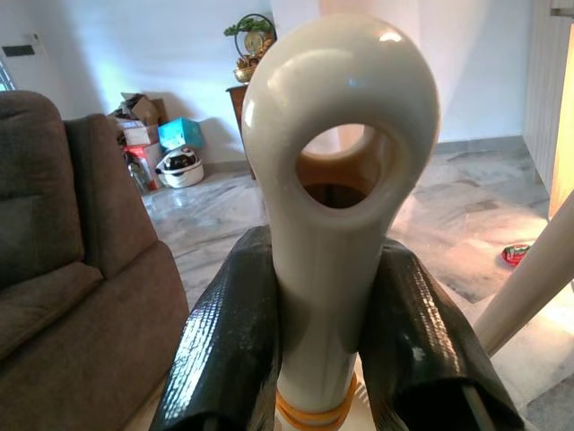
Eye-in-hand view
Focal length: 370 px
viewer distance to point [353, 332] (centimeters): 7.8
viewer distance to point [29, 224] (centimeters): 75.4
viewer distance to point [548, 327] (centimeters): 98.2
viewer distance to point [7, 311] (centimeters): 71.3
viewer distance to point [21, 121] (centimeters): 74.7
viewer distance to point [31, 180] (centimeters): 75.1
